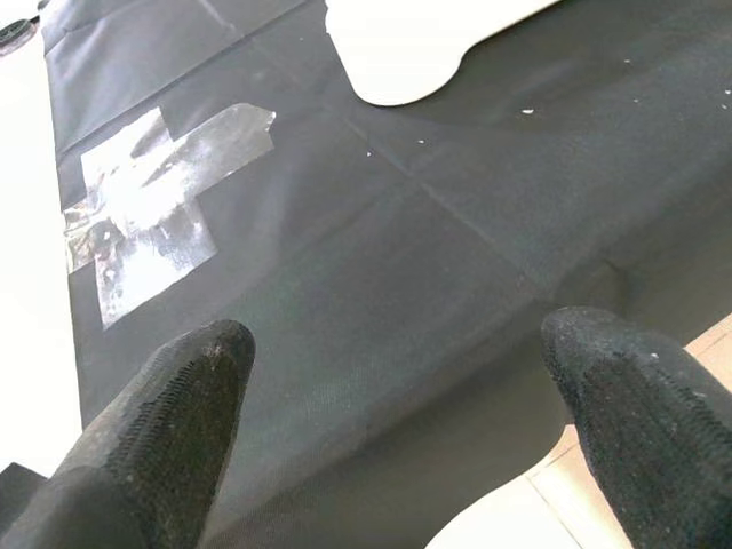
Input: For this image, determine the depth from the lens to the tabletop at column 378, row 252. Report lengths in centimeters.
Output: The depth is 21.7 centimeters.
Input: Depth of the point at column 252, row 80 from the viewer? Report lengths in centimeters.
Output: 32.5 centimeters, roughly.
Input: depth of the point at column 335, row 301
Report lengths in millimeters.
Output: Depth: 212 millimeters.
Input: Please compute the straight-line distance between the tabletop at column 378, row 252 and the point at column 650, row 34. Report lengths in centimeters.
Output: About 17.5 centimeters apart.
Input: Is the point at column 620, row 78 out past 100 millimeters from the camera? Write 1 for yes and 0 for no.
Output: 1
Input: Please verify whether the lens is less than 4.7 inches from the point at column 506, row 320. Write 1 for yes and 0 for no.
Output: 0
